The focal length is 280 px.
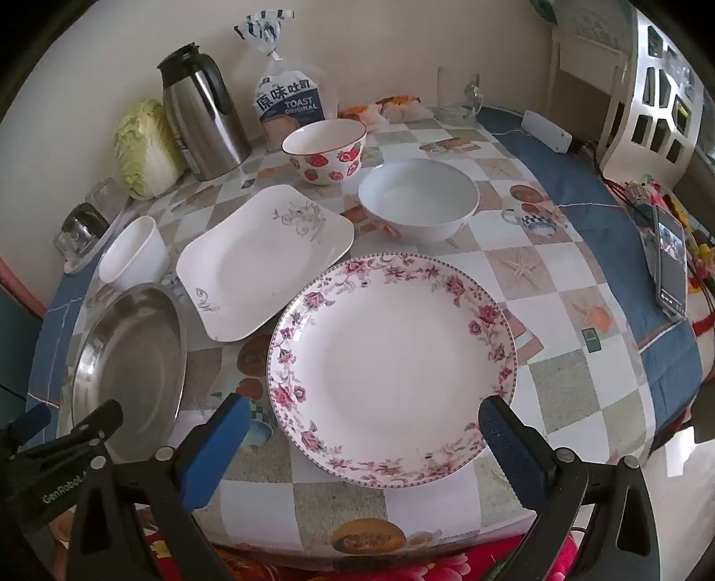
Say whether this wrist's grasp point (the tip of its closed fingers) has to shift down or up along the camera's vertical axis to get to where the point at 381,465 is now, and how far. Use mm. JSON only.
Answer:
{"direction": "down", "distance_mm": 63}

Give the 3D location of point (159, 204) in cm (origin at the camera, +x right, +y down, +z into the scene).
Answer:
(-40.5, -21.9, 40.4)

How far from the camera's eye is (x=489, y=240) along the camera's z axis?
260 mm

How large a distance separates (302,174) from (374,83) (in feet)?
1.125

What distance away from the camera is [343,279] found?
0.230 m

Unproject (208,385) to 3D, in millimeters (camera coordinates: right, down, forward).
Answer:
(-141, 64, 215)

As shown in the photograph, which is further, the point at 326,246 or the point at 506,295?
the point at 326,246

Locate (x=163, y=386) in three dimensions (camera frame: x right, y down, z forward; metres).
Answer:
(-0.203, 0.073, 0.219)

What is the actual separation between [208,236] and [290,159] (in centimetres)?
13.8

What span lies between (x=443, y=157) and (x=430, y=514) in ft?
1.396

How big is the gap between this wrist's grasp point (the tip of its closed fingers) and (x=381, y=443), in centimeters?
7.1

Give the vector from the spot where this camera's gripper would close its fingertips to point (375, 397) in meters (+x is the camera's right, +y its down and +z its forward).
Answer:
(0.008, 0.024, 0.065)

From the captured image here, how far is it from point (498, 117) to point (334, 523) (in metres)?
0.702

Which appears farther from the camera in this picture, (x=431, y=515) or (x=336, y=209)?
(x=336, y=209)

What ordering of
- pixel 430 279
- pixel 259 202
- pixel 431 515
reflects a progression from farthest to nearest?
pixel 259 202 → pixel 430 279 → pixel 431 515

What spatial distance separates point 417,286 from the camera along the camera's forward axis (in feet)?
0.751

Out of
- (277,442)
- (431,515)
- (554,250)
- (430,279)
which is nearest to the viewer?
(431,515)

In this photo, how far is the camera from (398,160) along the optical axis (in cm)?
26.1

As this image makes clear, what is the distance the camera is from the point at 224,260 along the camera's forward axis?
0.281 m

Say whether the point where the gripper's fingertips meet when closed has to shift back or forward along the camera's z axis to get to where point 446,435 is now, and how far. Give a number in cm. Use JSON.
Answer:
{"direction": "forward", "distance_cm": 4.1}

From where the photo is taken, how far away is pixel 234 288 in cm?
25.8

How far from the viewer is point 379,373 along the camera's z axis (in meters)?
0.202

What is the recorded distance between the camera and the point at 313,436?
0.174m

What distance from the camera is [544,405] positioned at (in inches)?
6.91

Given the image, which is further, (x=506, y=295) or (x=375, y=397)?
(x=506, y=295)

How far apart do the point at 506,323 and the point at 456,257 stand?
9.6 cm

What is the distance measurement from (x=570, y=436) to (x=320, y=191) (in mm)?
383
